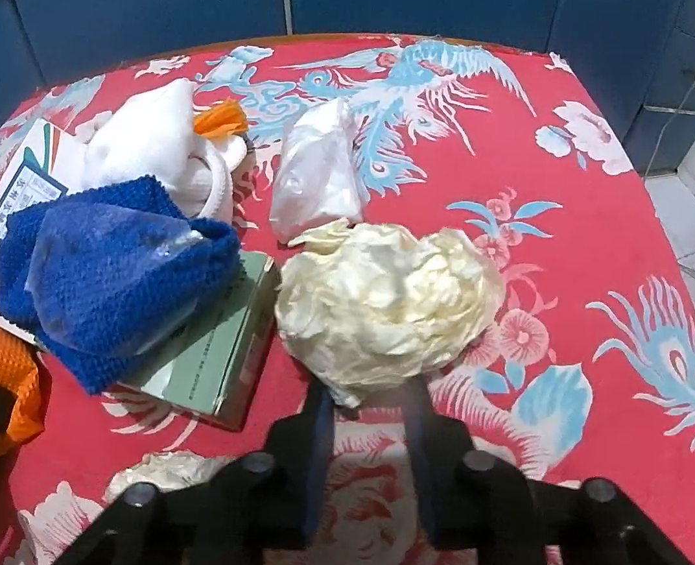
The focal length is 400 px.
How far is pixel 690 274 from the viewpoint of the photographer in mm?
778

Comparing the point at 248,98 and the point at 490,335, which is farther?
the point at 248,98

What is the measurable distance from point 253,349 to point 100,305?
5.2cm

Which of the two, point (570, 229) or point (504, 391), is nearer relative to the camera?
point (504, 391)

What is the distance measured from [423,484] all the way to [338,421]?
0.047m

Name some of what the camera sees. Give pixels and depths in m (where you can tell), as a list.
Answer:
- green box (222, 361): 0.110 m
- crumpled clear plastic bag (316, 173)
- crumpled cream paper ball (391, 303): 0.102 m

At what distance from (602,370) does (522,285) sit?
4.7 centimetres

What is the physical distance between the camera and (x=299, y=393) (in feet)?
0.426

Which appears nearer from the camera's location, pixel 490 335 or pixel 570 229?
pixel 490 335

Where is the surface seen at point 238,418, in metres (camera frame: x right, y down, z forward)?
(-0.036, 0.044, 0.121)

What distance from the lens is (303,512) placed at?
0.224 ft

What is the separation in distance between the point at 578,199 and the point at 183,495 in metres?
0.203

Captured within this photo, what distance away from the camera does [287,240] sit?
0.521ft

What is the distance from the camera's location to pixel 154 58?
0.299m

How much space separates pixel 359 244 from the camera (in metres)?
0.111

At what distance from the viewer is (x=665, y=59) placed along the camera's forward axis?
60.4cm

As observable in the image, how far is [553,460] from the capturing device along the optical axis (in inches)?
4.31

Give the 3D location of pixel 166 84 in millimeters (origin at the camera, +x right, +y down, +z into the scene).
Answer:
(-144, -156, 263)
